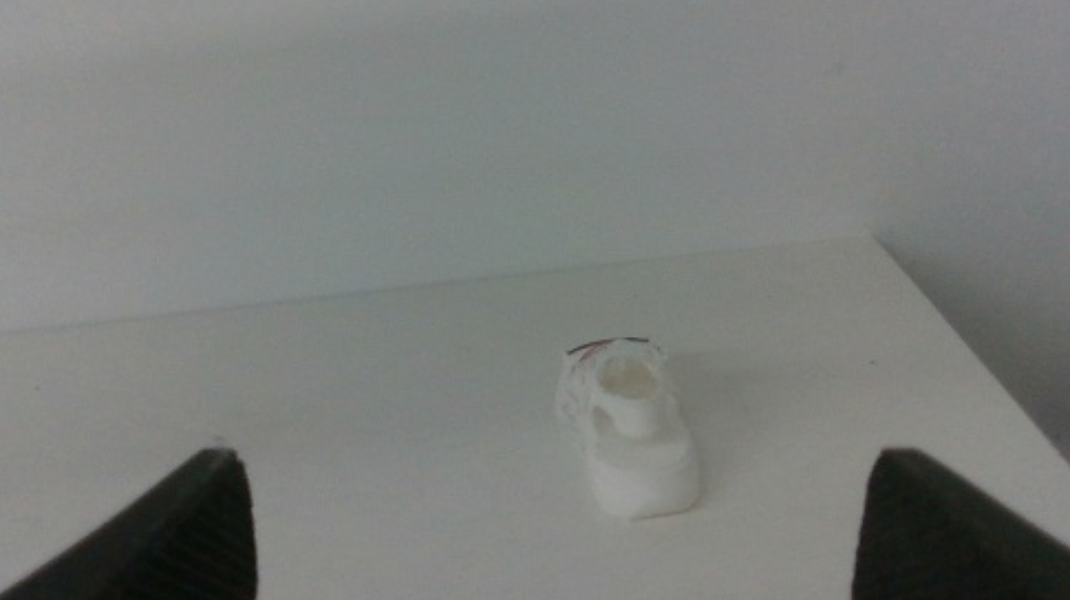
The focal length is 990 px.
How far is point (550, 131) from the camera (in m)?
0.626
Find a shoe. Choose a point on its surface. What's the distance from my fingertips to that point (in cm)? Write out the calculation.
Where the fingertips would meet: pixel (550, 532), depth: about 11.9 cm
Shoe: pixel (629, 437), depth: about 41.8 cm
Ahead = object depth - fingertip depth = 41.8 - 11.9 = 29.9 cm
Right of the fingertips: about 5.2 cm
Down from the fingertips: about 4.1 cm
Total distance = sqrt(ahead^2 + right^2 + down^2) = sqrt(29.9^2 + 5.2^2 + 4.1^2) = 30.6 cm
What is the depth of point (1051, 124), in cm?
62.6
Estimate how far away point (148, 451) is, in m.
0.517
